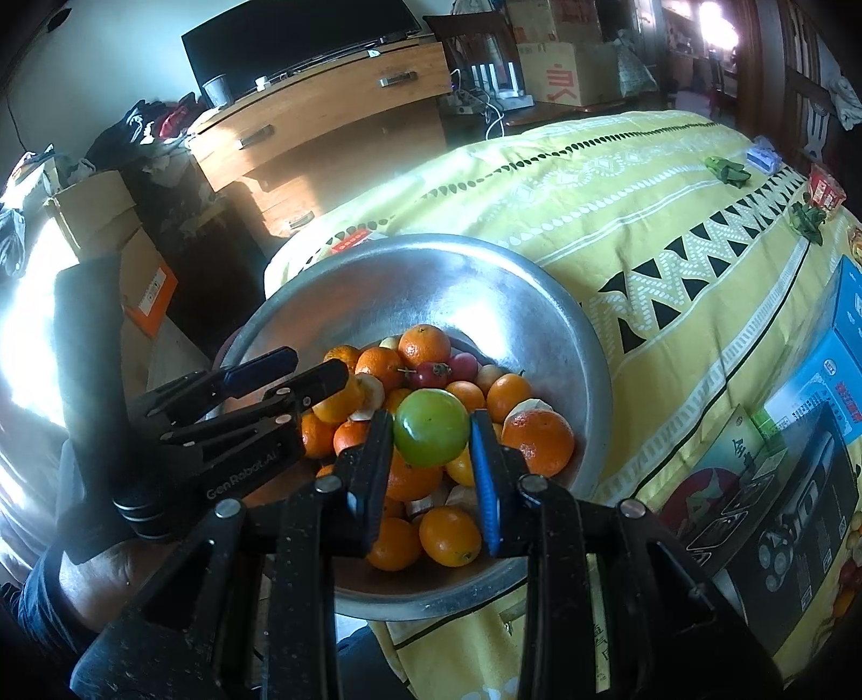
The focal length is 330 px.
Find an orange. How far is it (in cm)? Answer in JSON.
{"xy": [543, 436], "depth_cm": 16.8}
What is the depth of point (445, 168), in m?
0.53
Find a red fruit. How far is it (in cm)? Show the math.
Pixel: (432, 375)
Edge pixels: (408, 374), (450, 375)
Apparent span = √((450 - 408)² + (375 - 374)²) = 42 px
True span ≈ 3.2 cm
Depth = focal length × true span / apparent span = 330 × 3.2 / 42 = 25.1 cm
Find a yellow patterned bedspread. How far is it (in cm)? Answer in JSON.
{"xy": [693, 278], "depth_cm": 29.4}
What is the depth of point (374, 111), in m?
0.79
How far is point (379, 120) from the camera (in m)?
0.92
